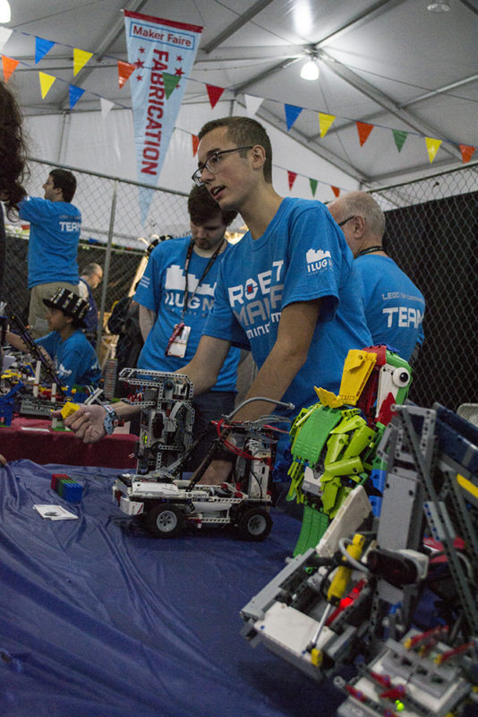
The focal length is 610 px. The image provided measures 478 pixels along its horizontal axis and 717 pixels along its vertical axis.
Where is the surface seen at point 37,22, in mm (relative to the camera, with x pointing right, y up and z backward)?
(-2528, 4199, -7605)

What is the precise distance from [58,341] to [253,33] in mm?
6330

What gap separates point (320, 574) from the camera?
3.40ft

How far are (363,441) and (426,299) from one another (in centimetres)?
409

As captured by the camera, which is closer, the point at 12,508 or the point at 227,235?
the point at 12,508

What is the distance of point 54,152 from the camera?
10.0 m

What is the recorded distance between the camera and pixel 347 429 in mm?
1348

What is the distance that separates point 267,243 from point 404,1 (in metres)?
6.73

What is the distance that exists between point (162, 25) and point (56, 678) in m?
5.99

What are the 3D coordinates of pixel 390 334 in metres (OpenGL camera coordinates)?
(0.71, 0.11, -2.85)

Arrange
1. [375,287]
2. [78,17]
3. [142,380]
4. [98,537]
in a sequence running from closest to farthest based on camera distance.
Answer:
[98,537], [142,380], [375,287], [78,17]

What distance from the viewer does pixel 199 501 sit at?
1.77 m

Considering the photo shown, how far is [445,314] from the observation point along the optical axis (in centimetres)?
509

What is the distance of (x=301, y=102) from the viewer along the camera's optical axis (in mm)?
10641

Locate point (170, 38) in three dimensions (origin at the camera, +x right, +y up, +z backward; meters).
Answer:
(-0.65, 3.02, -5.74)

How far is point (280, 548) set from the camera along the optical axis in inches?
68.5

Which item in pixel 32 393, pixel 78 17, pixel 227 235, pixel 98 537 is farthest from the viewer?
pixel 78 17

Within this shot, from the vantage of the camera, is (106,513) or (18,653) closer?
(18,653)

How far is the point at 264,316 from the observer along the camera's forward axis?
2.02 metres

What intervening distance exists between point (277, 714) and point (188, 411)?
3.92 ft

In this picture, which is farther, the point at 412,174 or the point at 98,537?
the point at 412,174

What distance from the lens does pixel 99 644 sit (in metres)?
1.04

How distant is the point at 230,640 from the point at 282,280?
3.67 feet
